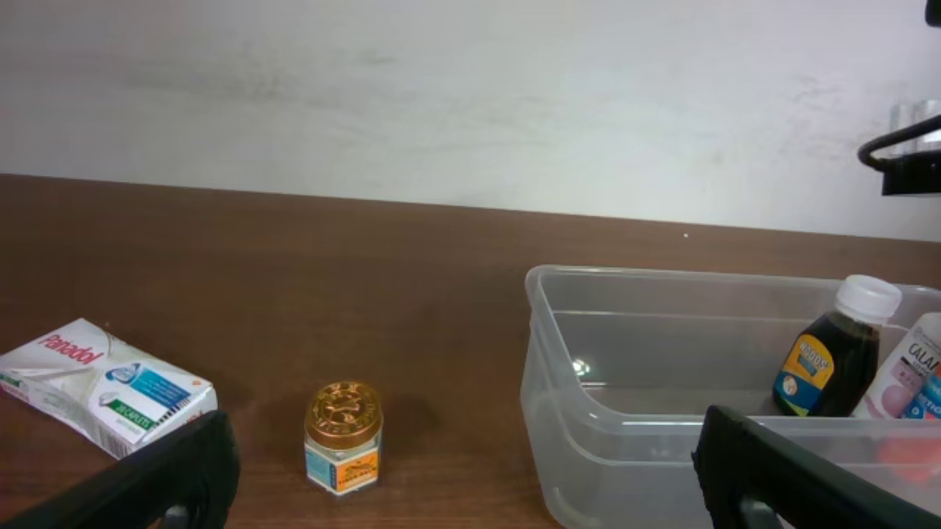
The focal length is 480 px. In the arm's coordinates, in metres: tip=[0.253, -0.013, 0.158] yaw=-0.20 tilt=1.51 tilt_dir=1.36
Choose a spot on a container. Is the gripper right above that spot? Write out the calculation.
Container: pixel (657, 344)
Going straight down, the gripper lands: below the picture
Error right in the picture ≈ 0.153 m
Error up in the picture ≈ 0.208 m
Picture right, in the arm's axes = (cos(yaw), sin(yaw)) = (cos(-0.20), sin(-0.20)) = (0.980, -0.199)
Picture up, in the arm's axes = (-sin(yaw), cos(yaw)) = (0.199, 0.980)
Move = error right × picture right + error up × picture up = 0.153 × (0.980, -0.199) + 0.208 × (0.199, 0.980) = (0.191, 0.173) m
Target = tip + move = (0.253, -0.013) + (0.191, 0.173) = (0.444, 0.160) m
Distance to move = √(0.191² + 0.173²) = 0.258 m
Lined up (within 0.02 m)? 0.258 ≥ 0.02, so no
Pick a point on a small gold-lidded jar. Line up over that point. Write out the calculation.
Small gold-lidded jar: pixel (344, 410)
Going straight down, the gripper lands: below the picture
Error right in the picture ≈ -0.051 m
Error up in the picture ≈ 0.111 m
Picture right, in the arm's axes = (cos(yaw), sin(yaw)) = (cos(-0.20), sin(-0.20)) = (0.980, -0.199)
Picture up, in the arm's axes = (-sin(yaw), cos(yaw)) = (0.199, 0.980)
Move = error right × picture right + error up × picture up = -0.051 × (0.980, -0.199) + 0.111 × (0.199, 0.980) = (-0.028, 0.119) m
Target = tip + move = (0.253, -0.013) + (-0.028, 0.119) = (0.225, 0.106) m
Distance to move = √((-0.028)² + 0.119²) = 0.122 m
Lined up before the move (within 0.02 m)? 0.122 ≥ 0.02, so no
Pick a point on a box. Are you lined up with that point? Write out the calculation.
Box: pixel (77, 373)
Going straight down, the gripper lands: below the picture
Error right in the picture ≈ -0.207 m
Error up in the picture ≈ 0.136 m
Picture right, in the arm's axes = (cos(yaw), sin(yaw)) = (cos(-0.20), sin(-0.20)) = (0.980, -0.199)
Picture up, in the arm's axes = (-sin(yaw), cos(yaw)) = (0.199, 0.980)
Move = error right × picture right + error up × picture up = -0.207 × (0.980, -0.199) + 0.136 × (0.199, 0.980) = (-0.176, 0.174) m
Target = tip + move = (0.253, -0.013) + (-0.176, 0.174) = (0.077, 0.161) m
Distance to move = √((-0.176)² + 0.174²) = 0.247 m
Lined up (within 0.02 m)? 0.247 ≥ 0.02, so no
